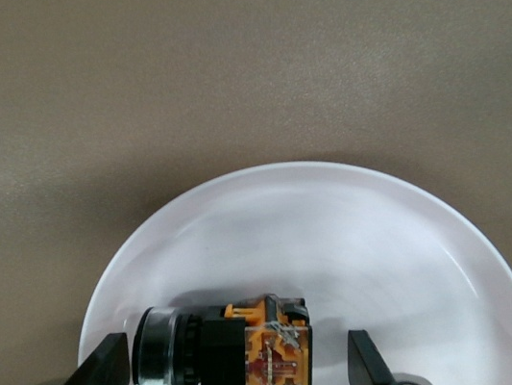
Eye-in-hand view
(1) What distance is the orange switch at (x=227, y=357) from the robot's fingertips?
Solution: ~0.026 m
